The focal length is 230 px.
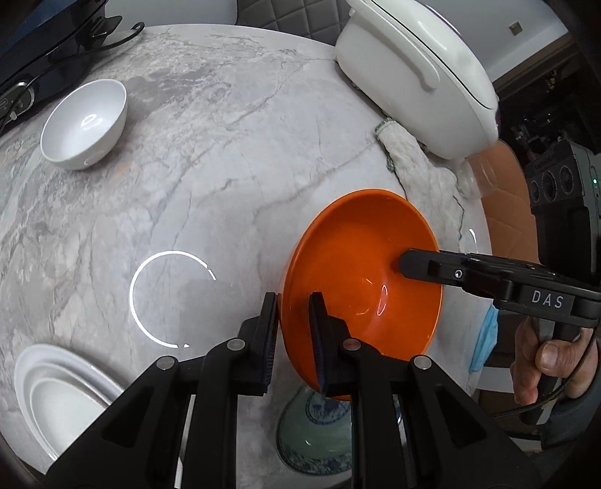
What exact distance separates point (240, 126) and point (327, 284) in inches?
8.18

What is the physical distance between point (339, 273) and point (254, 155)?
0.548ft

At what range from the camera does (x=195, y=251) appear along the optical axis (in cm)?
19.9

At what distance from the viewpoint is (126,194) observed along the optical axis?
0.183 metres

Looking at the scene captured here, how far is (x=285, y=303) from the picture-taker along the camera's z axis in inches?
3.73

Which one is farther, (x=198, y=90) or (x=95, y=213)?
(x=198, y=90)

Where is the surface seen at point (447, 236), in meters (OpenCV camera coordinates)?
(0.242, -0.008, 0.308)

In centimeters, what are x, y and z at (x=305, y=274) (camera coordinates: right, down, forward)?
(0.7, 1.9, 13.2)

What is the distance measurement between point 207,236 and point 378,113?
345mm

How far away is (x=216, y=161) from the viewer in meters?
0.224

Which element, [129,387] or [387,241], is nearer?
[129,387]

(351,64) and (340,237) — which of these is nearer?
(340,237)

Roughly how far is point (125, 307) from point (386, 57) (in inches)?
16.74

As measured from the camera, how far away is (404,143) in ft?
0.946

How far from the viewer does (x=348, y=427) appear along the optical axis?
0.662 feet

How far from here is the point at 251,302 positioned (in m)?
0.208

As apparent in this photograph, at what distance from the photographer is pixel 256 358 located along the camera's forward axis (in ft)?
0.248

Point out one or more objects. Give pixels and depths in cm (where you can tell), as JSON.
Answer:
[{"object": "white bowl", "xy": [85, 124]}, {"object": "marble table", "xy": [210, 161], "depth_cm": 22.1}, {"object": "green patterned bowl", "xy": [315, 440], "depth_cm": 18.4}, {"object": "orange bowl", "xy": [360, 278], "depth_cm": 14.6}]
